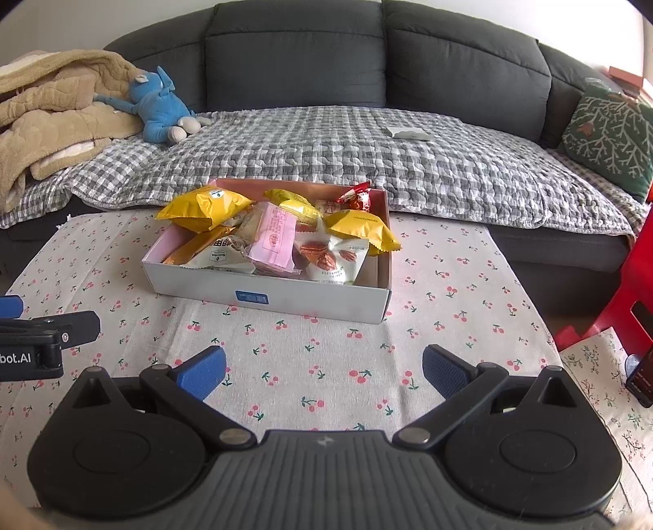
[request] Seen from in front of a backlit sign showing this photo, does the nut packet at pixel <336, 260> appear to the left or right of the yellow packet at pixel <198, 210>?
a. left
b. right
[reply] b
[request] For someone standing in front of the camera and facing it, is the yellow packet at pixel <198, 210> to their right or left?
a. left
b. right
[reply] b
